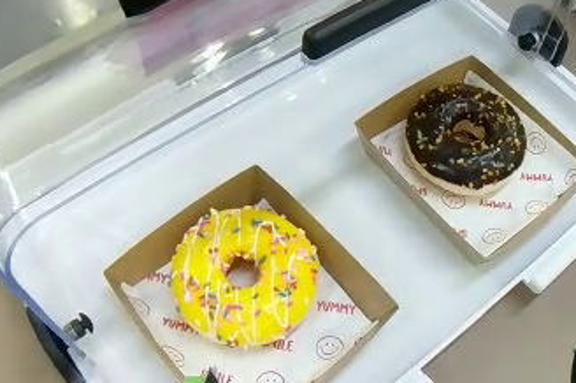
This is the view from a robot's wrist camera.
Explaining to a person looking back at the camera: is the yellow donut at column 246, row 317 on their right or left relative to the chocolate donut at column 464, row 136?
right

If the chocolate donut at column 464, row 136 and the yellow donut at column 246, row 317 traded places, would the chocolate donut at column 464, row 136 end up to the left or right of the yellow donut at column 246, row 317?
left

